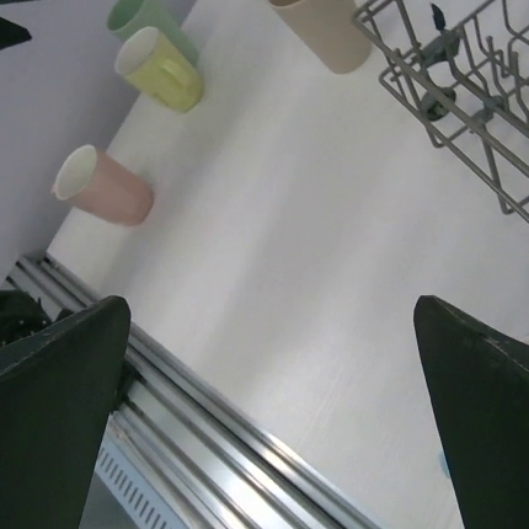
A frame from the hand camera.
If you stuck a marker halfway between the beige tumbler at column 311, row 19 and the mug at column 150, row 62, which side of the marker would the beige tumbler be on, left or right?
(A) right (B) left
A
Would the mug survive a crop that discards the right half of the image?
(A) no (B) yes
B
